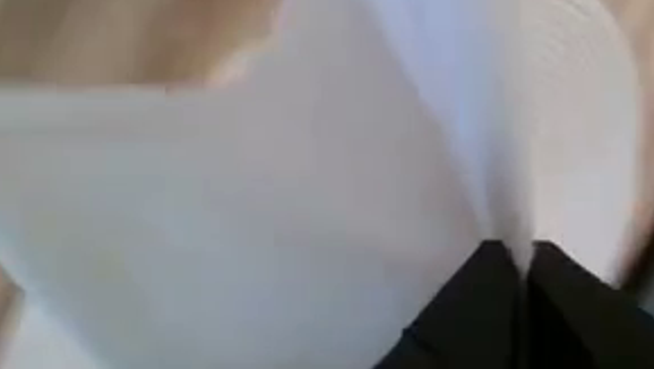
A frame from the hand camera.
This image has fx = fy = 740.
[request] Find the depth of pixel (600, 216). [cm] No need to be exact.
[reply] I'd estimate 43 cm.
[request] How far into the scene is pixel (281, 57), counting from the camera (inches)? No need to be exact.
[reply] It's 9 in away.
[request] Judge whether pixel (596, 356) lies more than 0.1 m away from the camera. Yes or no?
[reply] No.
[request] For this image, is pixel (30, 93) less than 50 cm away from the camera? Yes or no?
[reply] Yes.
